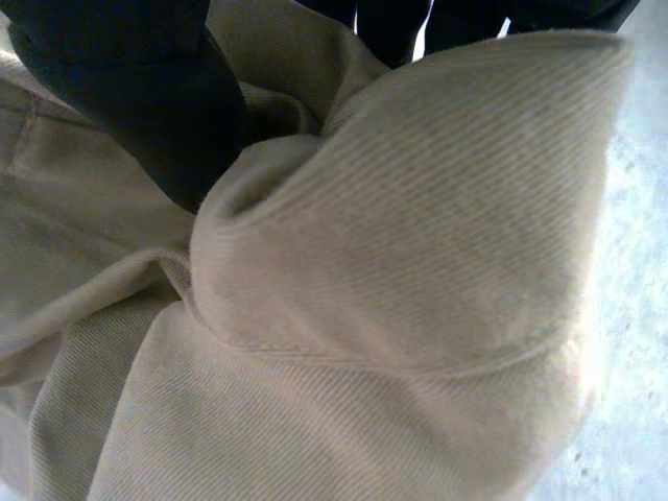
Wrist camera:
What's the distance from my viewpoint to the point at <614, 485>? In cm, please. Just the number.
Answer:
55
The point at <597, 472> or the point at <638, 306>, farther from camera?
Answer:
point at <638, 306>
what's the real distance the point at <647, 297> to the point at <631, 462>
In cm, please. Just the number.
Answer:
26
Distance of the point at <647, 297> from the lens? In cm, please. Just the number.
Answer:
66
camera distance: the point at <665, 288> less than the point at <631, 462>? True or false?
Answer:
false
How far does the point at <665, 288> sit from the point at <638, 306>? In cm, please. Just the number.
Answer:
7
